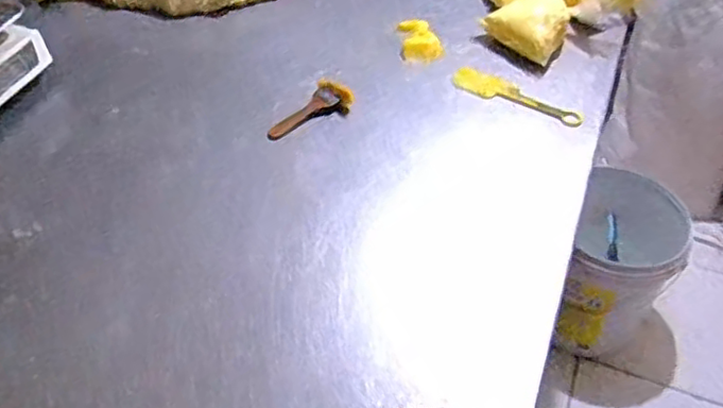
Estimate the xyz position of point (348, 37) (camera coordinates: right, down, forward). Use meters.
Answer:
(-0.022, -0.271, 1.083)

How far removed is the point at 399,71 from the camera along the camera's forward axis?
1.000m

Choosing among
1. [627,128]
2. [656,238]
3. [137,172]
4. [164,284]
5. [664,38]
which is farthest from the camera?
[627,128]

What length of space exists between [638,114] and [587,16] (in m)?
0.886

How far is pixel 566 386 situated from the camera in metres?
1.590

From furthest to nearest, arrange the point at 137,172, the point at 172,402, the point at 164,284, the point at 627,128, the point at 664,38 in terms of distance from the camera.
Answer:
the point at 627,128, the point at 664,38, the point at 137,172, the point at 164,284, the point at 172,402

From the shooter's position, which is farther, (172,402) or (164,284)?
(164,284)

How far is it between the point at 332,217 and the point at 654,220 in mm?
924

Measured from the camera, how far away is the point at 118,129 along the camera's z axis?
3.004 feet

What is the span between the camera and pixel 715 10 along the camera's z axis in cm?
148.1

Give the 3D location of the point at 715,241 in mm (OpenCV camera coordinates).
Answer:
(885, 91, 1769)

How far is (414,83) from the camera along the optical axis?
3.260 feet

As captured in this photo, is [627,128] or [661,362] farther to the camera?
[627,128]

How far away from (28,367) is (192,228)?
226 millimetres

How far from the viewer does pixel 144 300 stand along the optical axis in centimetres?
71.8

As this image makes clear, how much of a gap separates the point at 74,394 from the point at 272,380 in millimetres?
192

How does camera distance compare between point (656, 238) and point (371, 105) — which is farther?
point (656, 238)

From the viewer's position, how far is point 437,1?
1098 mm

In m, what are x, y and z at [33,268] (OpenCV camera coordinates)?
(-0.370, 0.072, 0.741)

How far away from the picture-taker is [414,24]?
3.419ft

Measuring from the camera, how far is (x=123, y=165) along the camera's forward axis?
0.862 m

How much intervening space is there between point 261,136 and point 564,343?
97.8 centimetres

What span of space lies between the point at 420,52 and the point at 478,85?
0.359 feet
